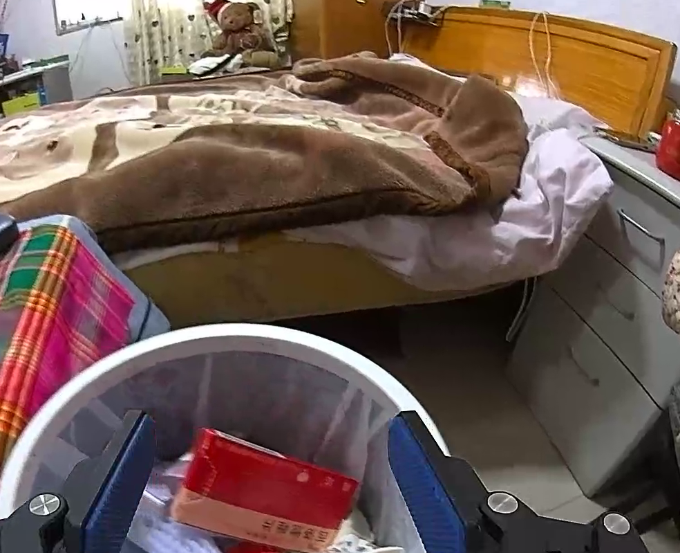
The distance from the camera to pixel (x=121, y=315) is 43.3 cm.
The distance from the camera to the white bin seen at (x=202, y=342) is 26.4 cm.
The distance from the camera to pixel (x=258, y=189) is 61.9 cm.
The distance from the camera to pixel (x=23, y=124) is 124.1 cm.
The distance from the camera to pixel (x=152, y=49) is 215.5 cm.
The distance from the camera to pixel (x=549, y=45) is 102.7 cm.
